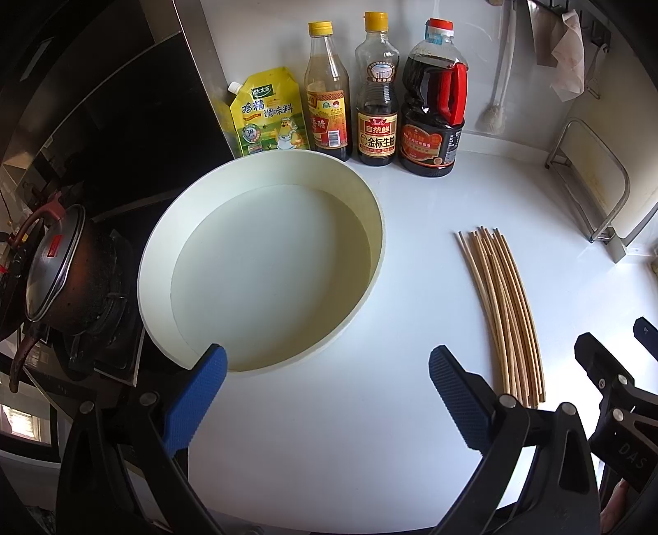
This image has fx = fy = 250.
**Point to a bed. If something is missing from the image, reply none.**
none

**Taking depth into account, what's the distance between the spot at (437, 456) and the spot at (383, 326)?**
roughly 15.8 centimetres

